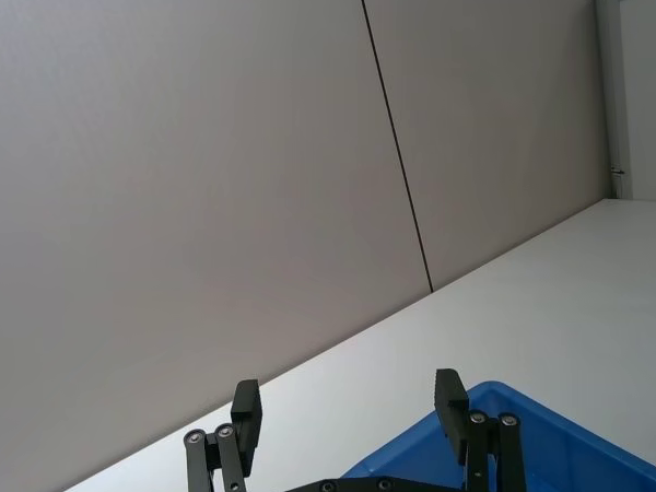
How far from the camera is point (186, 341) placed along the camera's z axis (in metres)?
0.504

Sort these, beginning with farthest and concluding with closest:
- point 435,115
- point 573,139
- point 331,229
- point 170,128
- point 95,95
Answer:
point 573,139 > point 435,115 > point 331,229 > point 170,128 > point 95,95

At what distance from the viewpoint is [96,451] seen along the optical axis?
47.4 centimetres

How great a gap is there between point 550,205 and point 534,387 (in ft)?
1.434

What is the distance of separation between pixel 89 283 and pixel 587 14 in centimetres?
84.3

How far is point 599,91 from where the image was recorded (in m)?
0.755

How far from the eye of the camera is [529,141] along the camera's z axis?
0.707 meters

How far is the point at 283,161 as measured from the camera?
0.529 metres

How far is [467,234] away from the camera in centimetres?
68.4

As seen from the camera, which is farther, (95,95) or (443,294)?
(443,294)

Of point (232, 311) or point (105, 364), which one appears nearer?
point (105, 364)

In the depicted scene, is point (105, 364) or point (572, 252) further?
point (572, 252)

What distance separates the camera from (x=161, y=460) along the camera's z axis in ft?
1.511

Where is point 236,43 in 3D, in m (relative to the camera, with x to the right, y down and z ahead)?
(-0.104, -0.230, 0.484)

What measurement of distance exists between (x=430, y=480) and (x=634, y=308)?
0.342m

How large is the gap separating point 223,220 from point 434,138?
0.328 m

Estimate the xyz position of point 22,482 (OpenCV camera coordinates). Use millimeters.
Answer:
(-318, 247, 443)

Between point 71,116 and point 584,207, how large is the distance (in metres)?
0.820

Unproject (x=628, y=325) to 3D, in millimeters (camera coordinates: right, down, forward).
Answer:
(328, 87, 470)

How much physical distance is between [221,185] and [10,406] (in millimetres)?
312

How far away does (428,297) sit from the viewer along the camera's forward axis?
645 millimetres

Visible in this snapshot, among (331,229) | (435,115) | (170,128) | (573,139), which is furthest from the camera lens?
(573,139)

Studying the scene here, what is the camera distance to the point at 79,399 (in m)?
0.458
